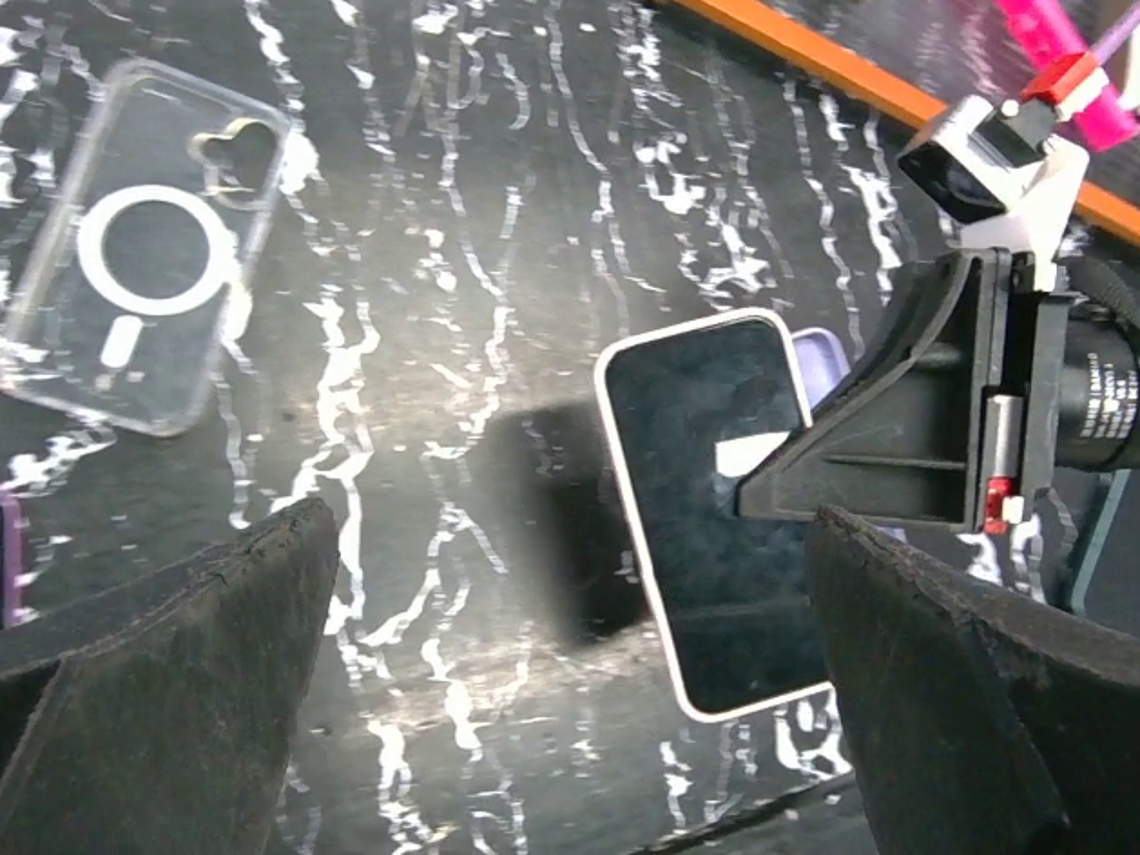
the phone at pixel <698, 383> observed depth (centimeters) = 29.2
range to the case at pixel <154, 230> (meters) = 0.332
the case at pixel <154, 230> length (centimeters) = 15.4
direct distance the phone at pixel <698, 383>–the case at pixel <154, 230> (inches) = 9.4
